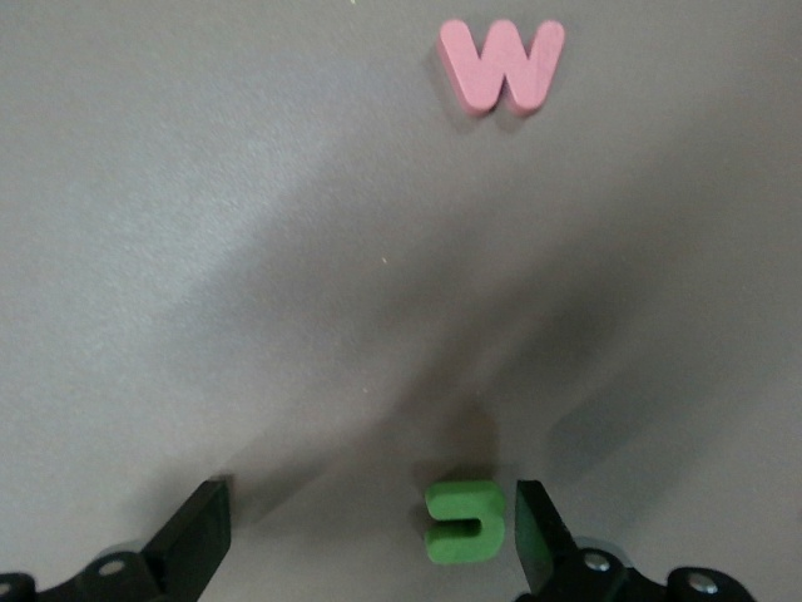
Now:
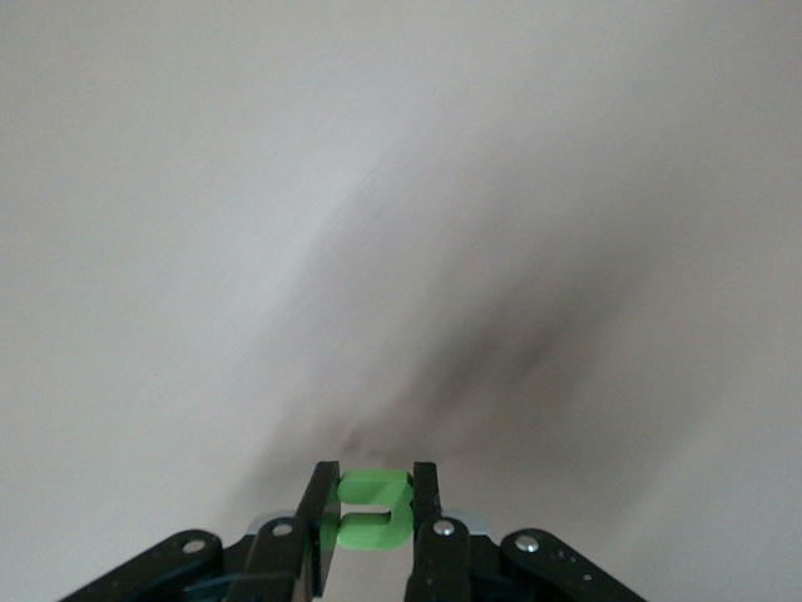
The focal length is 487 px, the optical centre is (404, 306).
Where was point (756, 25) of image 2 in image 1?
[205, 303]
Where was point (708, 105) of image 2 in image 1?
[134, 390]
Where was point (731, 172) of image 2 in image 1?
[158, 476]
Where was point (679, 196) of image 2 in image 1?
[84, 496]
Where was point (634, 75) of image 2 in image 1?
[33, 338]
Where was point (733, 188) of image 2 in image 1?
[160, 496]
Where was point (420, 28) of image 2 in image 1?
out of view
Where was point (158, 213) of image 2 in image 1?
out of view
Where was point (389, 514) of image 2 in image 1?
moved
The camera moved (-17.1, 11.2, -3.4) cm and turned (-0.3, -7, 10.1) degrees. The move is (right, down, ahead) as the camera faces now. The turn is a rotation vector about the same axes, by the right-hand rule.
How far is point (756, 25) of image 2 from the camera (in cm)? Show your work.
Match in image 1: (205, 303)
Lens distortion: small
Without the rotation = (205, 303) rotated by (0.3, 7, -10.1) degrees = (273, 329)
Shift in x = 273 − 756 = -483 px
Pixels from centre = 273 − 404 = -131 px
Depth = (focal length × move right − pixels from centre × move ahead) / shift = (487 × (-17.1) − (-131) × (-3.4)) / (-483) = (-8327.7 − 445.4) / (-483) = -8773.1 / (-483) = 18.2 cm
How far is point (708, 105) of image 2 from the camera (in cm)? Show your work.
Match in image 1: (134, 390)
Lens distortion: small
Without the rotation = (134, 390) rotated by (0.3, 7, -10.1) degrees = (224, 421)
Shift in x = 224 − 708 = -484 px
Pixels from centre = 224 − 404 = -180 px
Depth = (focal length × move right − pixels from centre × move ahead) / shift = (487 × (-17.1) − (-180) × (-3.4)) / (-484) = (-8327.7 − 612) / (-484) = -8939.7 / (-484) = 18.5 cm
